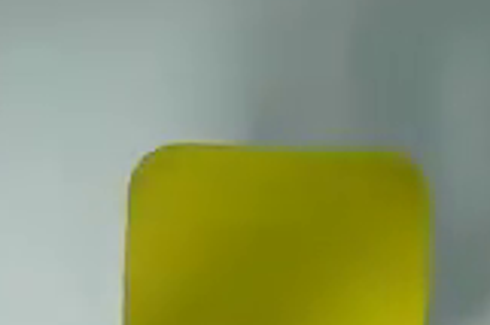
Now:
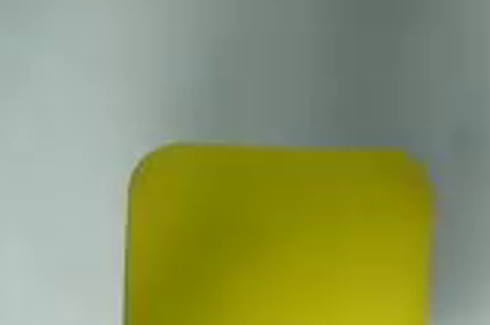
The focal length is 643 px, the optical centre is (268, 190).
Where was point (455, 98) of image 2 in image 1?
hidden
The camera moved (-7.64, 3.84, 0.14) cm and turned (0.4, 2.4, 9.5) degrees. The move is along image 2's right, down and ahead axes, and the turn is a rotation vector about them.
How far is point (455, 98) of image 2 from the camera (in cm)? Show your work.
Same point in image 1: hidden, so can't triangulate
Estimated depth ≈ 16.6 cm
